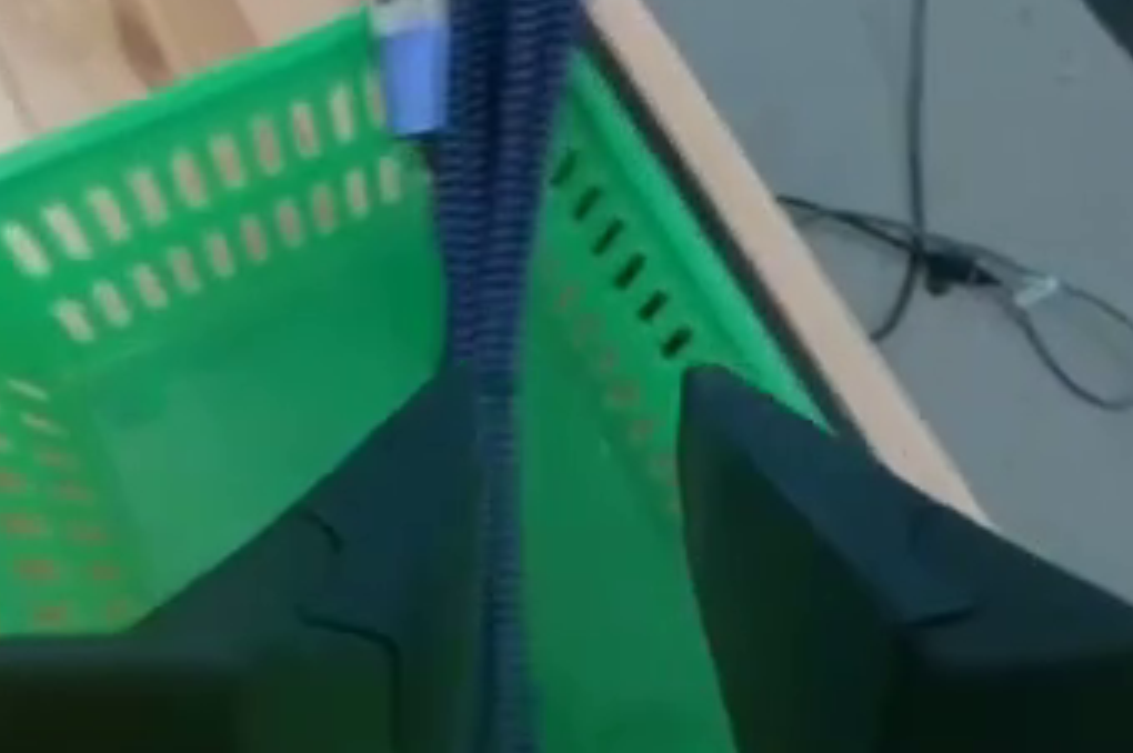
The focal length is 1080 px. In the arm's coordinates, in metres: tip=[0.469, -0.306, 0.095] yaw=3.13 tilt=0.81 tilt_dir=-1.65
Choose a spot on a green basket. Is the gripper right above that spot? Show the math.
Green basket: pixel (231, 334)
Spot straight below the gripper: (501, 557)
Gap right in the image ~ -0.052 m
Gap up in the image ~ 0.040 m
Image right, in the arm's axes = (cos(yaw), sin(yaw)) = (cos(3.13), sin(3.13)) = (-1.000, 0.012)
Image up, in the arm's axes = (-sin(yaw), cos(yaw)) = (-0.012, -1.000)
Move = gap right * image right + gap up * image up = -0.052 * (-1.000, 0.012) + 0.040 * (-0.012, -1.000) = (0.052, -0.041) m
Goal = tip + move = (0.469, -0.306) + (0.052, -0.041) = (0.521, -0.347) m
Distance to move = sqrt(0.052**2 + (-0.041)**2) = 0.066 m
Lined up (within 0.02 m)? 0.066 >= 0.02, so no
